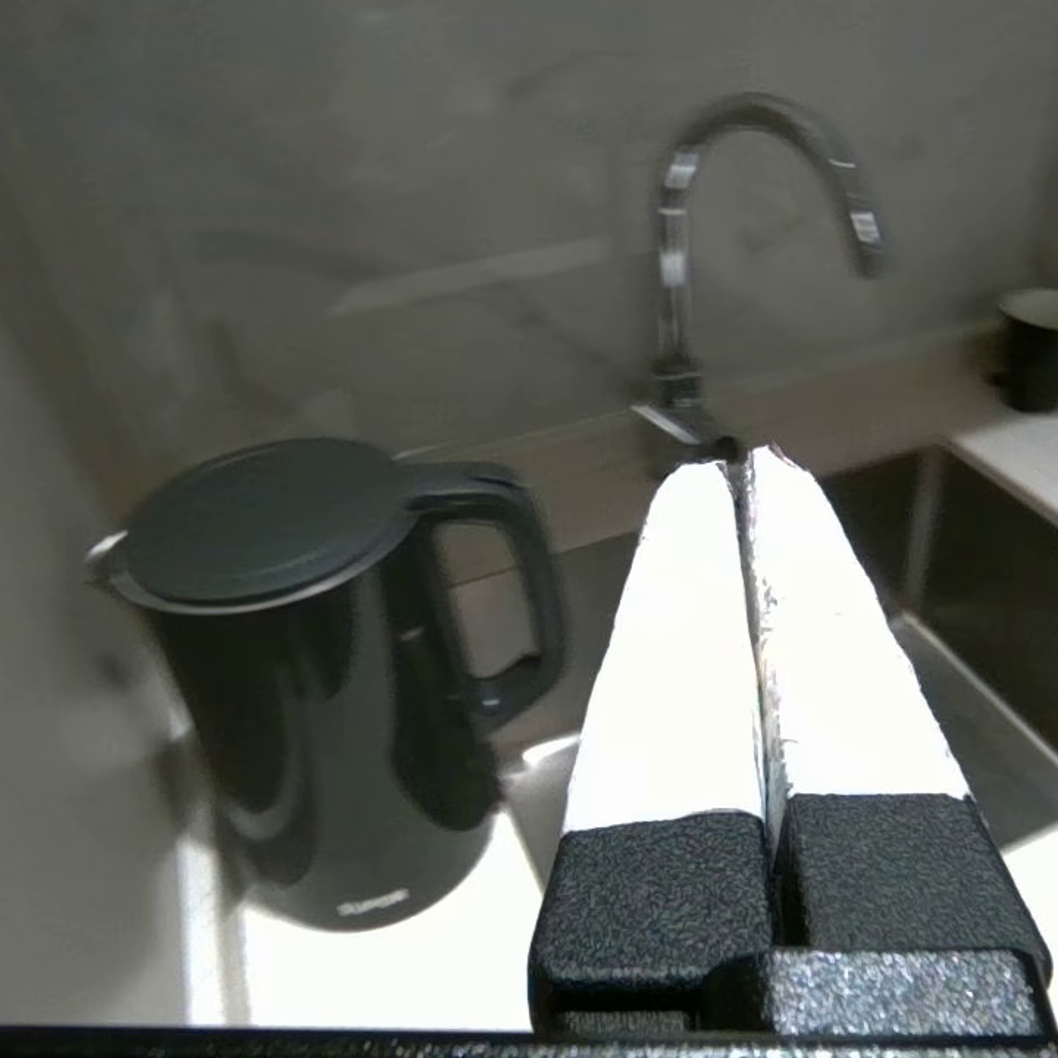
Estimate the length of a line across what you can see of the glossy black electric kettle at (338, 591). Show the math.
Real size ≈ 24.7 cm
Endpoints: (263, 445), (475, 858)
Size in the image = sqrt((475 - 263)^2 + (858 - 445)^2) = 464 px
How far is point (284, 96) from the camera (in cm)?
61.0
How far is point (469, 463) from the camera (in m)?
0.449
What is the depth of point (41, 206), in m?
0.588
